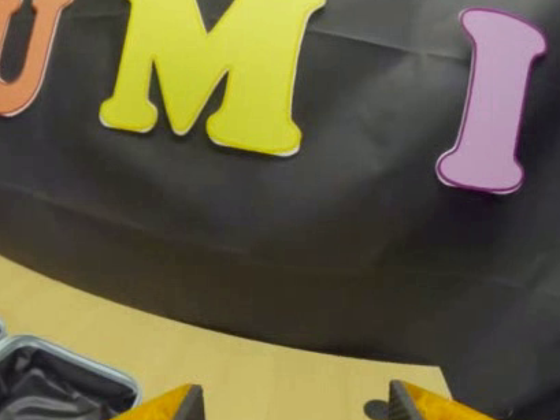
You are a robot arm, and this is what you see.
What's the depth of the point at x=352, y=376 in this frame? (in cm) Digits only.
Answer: 73.8
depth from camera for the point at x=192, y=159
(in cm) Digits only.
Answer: 76.2
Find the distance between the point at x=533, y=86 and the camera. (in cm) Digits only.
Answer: 64.6
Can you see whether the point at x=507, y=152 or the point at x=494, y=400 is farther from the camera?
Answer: point at x=494, y=400
